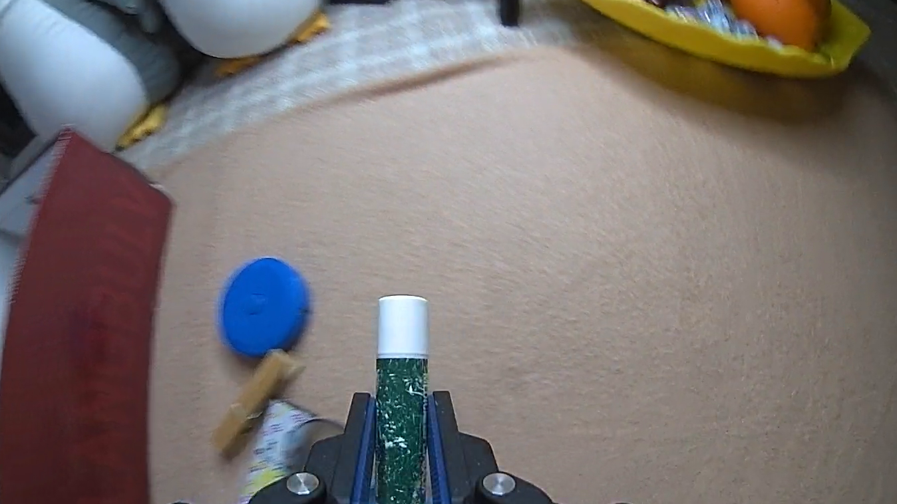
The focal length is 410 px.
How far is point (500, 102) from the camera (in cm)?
20.6
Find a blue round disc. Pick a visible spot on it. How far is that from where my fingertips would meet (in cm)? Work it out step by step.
Where the fingertips would meet: at (404, 412), depth ≈ 12.9 cm
Blue round disc: at (263, 307), depth ≈ 19.1 cm
Forward = object depth - fingertip depth = 19.1 - 12.9 = 6.2 cm
Right of the fingertips ≈ -6.8 cm
Down from the fingertips ≈ -3.3 cm
Total distance = √(forward² + right² + down²) = √(6.2² + (-6.8)² + (-3.3)²) = 9.8 cm
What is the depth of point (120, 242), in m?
0.20
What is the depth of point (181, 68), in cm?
30.4
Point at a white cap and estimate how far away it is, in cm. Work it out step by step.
Location: (403, 316)
Opposite edges: (402, 295), (402, 357)
Size in pixels = 357 - 295 = 62 px
Actual size ≈ 1.9 cm
Distance = focal length × actual size / size in pixels = 410 × 1.9 / 62 = 12.6 cm
